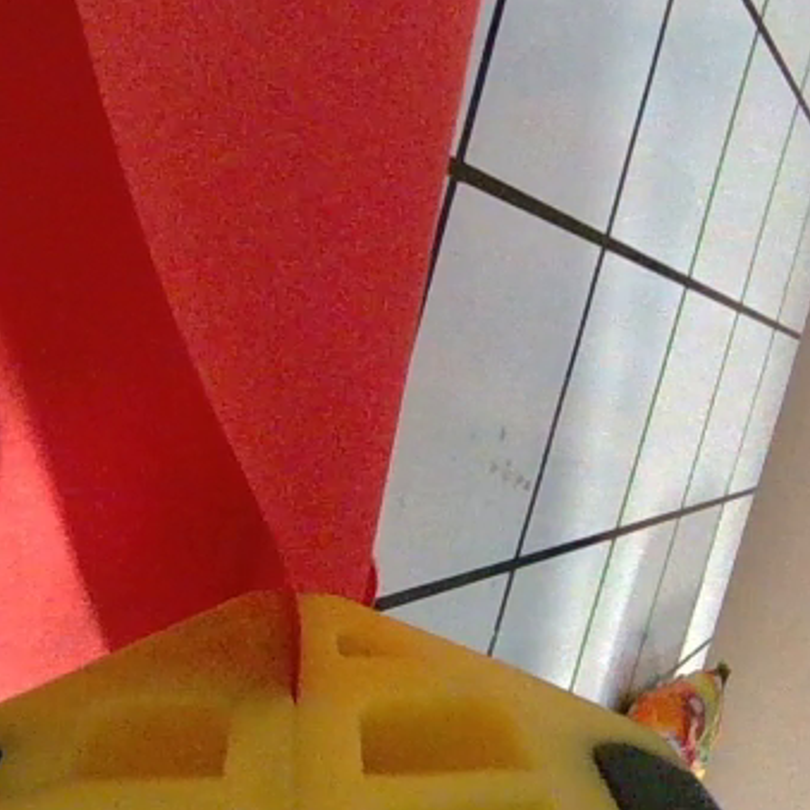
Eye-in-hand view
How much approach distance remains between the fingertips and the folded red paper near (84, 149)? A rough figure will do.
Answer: approximately 0.04 metres
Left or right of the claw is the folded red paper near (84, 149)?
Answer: left
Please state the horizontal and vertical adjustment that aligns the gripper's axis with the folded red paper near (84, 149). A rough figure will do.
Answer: left: 0.02 metres / up: 0.04 metres
